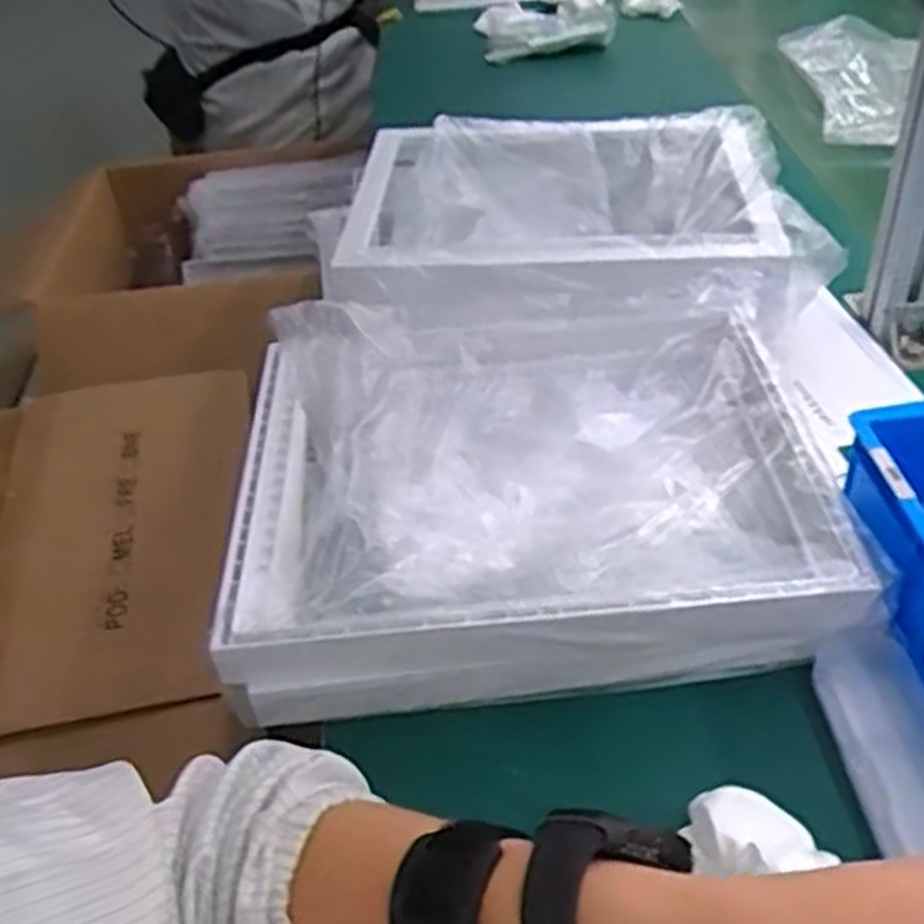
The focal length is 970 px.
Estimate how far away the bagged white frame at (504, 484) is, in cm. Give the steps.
Opposite edges: (209, 646), (876, 573)
Physical span ≈ 39.6 cm
Span in pixels = √((876 − 209)² + (646 − 573)²) = 671 px
Distance = focal length × physical span / span in pixels = 970 × 39.6 / 671 = 57.2 cm
